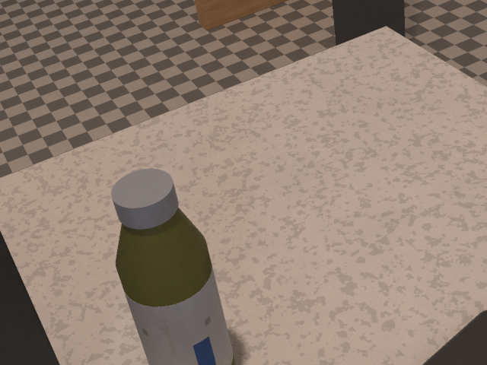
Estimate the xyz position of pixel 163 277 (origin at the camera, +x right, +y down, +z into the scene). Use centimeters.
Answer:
(-3.9, 4.6, 39.2)

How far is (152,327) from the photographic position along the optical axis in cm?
41.3

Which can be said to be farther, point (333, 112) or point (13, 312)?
point (333, 112)

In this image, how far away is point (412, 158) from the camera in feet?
1.971

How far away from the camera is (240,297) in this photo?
0.515 m

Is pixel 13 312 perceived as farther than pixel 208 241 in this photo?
No

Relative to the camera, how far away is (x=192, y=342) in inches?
16.54

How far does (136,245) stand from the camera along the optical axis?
38.9 centimetres

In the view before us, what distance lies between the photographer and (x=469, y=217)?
1.776 feet

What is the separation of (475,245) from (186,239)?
0.216 meters

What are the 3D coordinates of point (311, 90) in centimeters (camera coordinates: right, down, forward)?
(5.8, -7.9, 69.7)

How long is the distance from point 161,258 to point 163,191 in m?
0.034

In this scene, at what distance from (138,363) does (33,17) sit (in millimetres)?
2412

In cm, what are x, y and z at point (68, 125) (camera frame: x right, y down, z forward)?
(-46.1, -15.1, 213.6)

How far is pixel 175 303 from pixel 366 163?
250 millimetres

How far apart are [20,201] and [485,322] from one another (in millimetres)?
362

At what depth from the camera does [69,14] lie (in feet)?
8.807

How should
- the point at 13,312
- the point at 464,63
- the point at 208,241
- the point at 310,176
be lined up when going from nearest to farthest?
the point at 13,312
the point at 208,241
the point at 310,176
the point at 464,63

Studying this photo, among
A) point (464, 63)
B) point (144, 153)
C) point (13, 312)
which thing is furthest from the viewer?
point (464, 63)

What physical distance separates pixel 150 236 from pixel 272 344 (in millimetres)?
133

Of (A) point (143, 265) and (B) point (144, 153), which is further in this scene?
(B) point (144, 153)

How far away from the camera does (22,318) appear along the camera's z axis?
1.234 ft

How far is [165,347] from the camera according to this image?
421mm
